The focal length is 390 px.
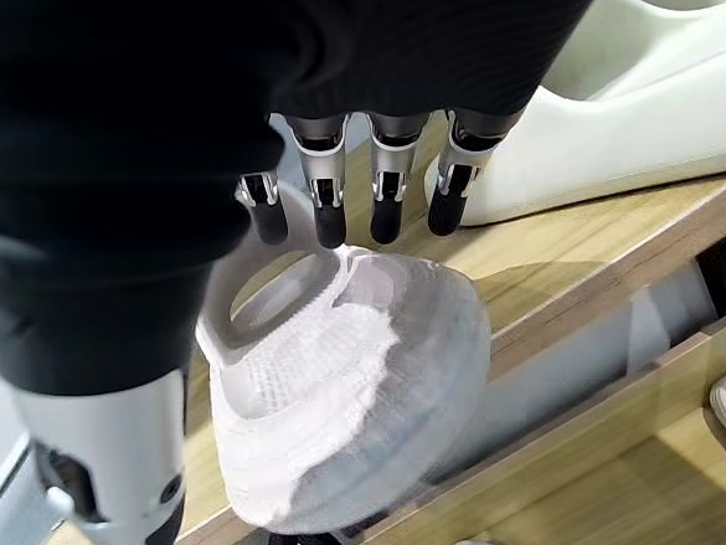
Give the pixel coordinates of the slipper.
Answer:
(354, 392)

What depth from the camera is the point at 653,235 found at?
0.612ft

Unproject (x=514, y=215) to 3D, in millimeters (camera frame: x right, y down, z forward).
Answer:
(98, -37, 263)

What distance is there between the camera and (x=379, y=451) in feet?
0.417

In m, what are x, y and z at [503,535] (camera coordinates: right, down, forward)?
(0.161, 0.303, 0.438)

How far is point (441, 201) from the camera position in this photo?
16.1 cm

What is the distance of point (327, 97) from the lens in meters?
0.076

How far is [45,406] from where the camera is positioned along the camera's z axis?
0.061m

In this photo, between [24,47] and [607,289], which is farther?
[607,289]

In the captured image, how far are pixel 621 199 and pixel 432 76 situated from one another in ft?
0.618

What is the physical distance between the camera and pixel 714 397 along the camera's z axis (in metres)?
0.417

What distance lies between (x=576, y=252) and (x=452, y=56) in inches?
6.53

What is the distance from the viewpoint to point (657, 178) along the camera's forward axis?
20.1 centimetres

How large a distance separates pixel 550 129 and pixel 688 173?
0.223 feet

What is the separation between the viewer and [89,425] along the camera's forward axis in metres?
0.064

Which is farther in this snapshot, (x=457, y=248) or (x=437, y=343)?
(x=457, y=248)

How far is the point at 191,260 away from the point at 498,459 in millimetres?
437

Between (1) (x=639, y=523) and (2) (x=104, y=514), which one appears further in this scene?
(1) (x=639, y=523)
